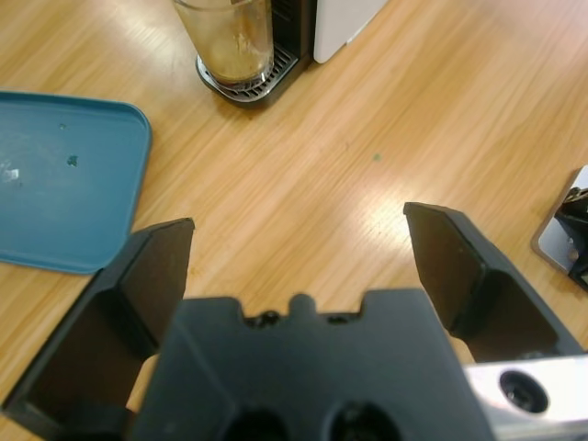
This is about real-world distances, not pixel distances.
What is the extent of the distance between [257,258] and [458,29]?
33.3 centimetres

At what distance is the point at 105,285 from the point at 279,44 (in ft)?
0.91

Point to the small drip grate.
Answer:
[283, 62]

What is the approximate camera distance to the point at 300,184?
27.0 cm

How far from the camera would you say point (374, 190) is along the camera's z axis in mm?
270

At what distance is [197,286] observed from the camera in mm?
256

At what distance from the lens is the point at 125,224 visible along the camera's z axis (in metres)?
0.26

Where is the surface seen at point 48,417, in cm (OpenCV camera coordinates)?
(-5.0, 3.5, 5.2)

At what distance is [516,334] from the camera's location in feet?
0.22

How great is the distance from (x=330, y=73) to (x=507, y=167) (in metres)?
0.21

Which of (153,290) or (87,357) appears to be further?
(153,290)

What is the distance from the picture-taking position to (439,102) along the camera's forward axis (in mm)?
284

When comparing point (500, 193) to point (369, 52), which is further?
point (369, 52)

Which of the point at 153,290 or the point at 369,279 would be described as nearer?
the point at 153,290

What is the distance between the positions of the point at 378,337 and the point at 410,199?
245mm

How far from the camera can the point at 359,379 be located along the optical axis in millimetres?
44

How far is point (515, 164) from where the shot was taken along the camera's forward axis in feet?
0.90

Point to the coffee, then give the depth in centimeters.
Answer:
[238, 57], 21.6 centimeters

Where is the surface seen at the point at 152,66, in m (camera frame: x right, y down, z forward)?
(-0.156, -0.182, 0.286)
